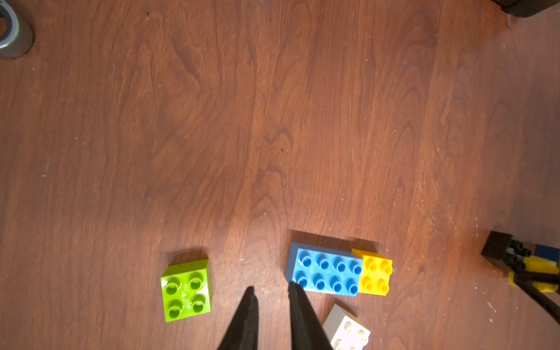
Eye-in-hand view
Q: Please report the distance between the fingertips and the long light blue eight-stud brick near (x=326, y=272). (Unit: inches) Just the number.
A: 3.4
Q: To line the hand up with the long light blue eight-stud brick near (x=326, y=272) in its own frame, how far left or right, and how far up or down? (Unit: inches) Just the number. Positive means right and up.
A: (+1.6, -2.1)
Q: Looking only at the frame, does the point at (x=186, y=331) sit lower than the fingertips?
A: Yep
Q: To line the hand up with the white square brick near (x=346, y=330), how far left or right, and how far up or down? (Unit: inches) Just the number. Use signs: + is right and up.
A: (+2.3, -3.9)
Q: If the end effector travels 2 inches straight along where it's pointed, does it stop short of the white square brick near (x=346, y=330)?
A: Nope
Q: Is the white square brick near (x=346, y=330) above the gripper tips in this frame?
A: Nope
